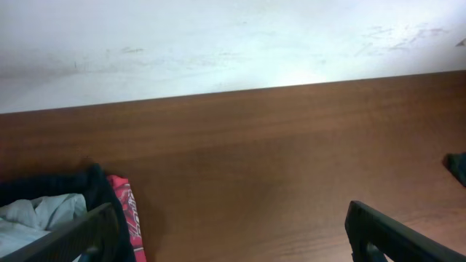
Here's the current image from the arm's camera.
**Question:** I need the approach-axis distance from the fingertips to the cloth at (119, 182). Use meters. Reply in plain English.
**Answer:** That'd be 0.305 metres.

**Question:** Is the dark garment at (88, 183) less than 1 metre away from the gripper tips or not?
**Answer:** yes

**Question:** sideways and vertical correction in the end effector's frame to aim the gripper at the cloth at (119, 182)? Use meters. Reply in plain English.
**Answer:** The sideways and vertical offset from the gripper's axis to the cloth at (119, 182) is 0.228 metres to the left and 0.225 metres down.

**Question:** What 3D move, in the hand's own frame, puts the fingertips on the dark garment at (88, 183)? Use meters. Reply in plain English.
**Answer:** The fingertips will meet the dark garment at (88, 183) after a gripper-frame move of 0.274 metres to the left, 0.210 metres down and 0.283 metres forward.

